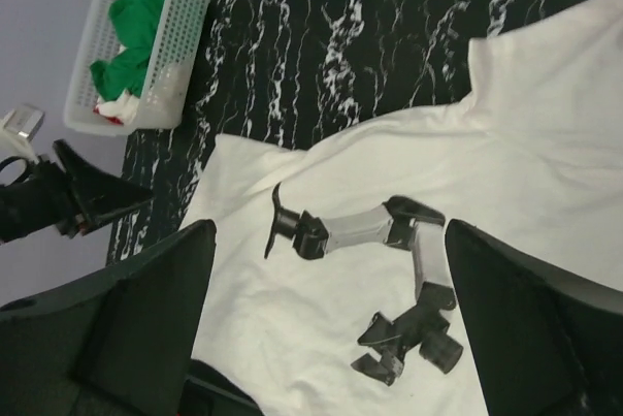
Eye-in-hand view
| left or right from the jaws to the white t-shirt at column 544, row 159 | right |
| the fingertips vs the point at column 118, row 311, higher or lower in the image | higher |
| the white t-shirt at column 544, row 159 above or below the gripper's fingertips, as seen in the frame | above |
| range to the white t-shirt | 41 cm |
